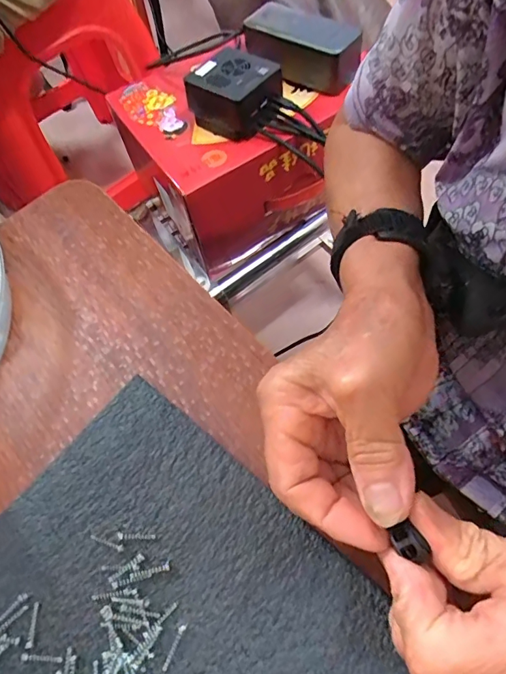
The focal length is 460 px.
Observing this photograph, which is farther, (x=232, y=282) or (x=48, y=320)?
(x=232, y=282)

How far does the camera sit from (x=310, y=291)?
0.938 meters

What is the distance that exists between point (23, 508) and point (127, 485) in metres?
0.060

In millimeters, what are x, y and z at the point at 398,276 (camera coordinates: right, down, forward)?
(70, -29, 224)

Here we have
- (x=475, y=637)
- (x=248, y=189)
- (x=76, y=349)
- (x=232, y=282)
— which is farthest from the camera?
(x=232, y=282)

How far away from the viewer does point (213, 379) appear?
29.6cm

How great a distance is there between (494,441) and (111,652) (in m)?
0.255

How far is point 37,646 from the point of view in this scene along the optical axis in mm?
227

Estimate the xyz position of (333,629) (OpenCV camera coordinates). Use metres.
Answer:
(0.038, 0.137, 0.218)

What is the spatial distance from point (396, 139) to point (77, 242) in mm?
241

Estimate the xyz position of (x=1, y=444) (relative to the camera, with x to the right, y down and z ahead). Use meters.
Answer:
(-0.155, 0.066, 0.287)

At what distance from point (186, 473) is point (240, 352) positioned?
0.083m

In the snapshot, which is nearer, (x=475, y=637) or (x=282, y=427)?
(x=475, y=637)

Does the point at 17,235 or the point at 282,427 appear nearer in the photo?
the point at 282,427

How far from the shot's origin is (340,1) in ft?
3.662

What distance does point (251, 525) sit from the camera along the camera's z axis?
0.241m

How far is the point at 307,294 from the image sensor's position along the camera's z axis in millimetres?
936

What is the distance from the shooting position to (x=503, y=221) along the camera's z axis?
24.9cm

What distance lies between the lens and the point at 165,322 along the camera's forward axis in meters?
0.315

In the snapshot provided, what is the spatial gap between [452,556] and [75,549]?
18.6 cm

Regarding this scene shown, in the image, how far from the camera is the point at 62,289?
341 mm

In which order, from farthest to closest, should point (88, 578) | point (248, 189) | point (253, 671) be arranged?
point (248, 189) > point (88, 578) > point (253, 671)

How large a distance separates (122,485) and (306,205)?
0.423 metres
